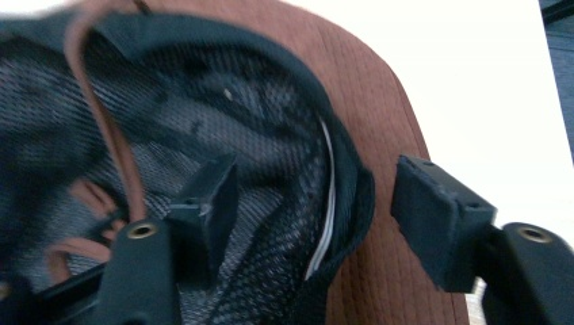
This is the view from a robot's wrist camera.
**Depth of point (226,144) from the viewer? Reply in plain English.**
It's roughly 6.4 inches from the lens.

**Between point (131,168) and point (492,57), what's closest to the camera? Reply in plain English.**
Point (131,168).

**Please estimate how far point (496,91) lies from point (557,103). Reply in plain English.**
The distance is about 1.4 inches.

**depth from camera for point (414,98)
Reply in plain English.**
Approximately 7.4 inches.

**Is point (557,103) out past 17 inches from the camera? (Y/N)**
N.

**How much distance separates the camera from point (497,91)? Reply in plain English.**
The camera is 7.4 inches from point (497,91).

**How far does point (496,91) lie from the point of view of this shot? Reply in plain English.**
The depth is 7.4 inches.

